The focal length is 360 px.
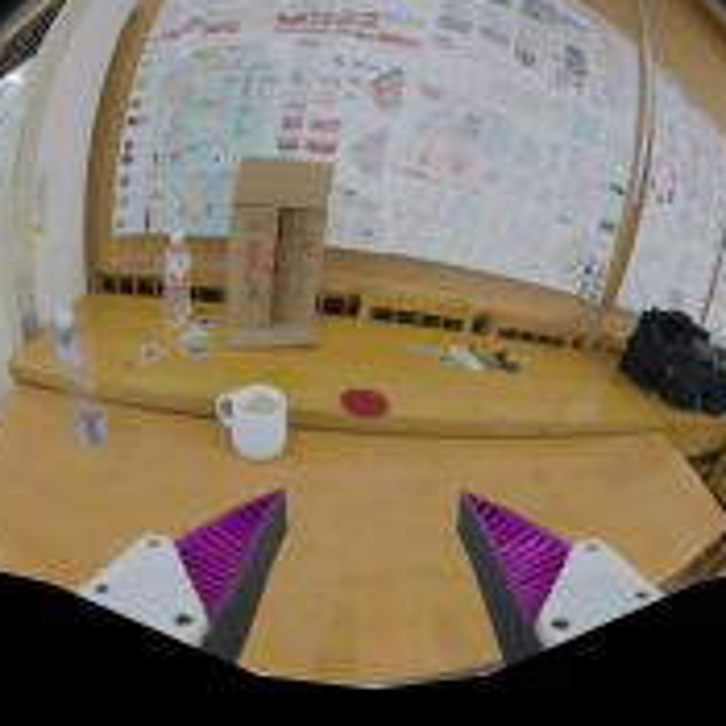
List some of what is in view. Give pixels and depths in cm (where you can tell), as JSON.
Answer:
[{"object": "wooden table", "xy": [408, 479], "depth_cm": 58.7}, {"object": "small pink disc", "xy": [367, 408], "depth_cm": 66.6}, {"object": "white mug", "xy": [255, 421], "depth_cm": 51.7}, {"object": "tall wooden box", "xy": [280, 250], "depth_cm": 81.5}, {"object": "black bag", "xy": [678, 358], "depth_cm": 84.7}, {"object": "clear plastic water bottle", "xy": [180, 292]}]

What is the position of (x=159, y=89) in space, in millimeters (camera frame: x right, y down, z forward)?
(-591, -777, 667)

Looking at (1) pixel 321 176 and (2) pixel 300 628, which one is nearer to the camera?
(2) pixel 300 628

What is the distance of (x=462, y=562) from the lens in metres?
0.45

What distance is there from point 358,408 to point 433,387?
19.6cm

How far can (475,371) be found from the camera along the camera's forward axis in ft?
2.88

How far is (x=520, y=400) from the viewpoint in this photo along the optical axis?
78.9cm

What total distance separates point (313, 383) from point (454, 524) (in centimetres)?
37.3

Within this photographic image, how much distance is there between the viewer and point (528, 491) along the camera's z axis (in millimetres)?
592

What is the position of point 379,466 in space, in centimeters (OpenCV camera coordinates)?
(2.8, 17.7, 60.2)

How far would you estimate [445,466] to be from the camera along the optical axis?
62.7 centimetres

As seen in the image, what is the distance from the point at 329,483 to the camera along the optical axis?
55.2 cm

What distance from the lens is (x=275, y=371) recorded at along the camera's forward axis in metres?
0.72

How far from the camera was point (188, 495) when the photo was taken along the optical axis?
18.35 inches

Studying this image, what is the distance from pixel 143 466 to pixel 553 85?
1.42m

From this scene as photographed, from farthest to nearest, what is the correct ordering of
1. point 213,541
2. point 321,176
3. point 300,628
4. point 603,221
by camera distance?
point 603,221
point 321,176
point 300,628
point 213,541

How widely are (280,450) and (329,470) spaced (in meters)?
0.09

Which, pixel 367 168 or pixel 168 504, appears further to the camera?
pixel 367 168
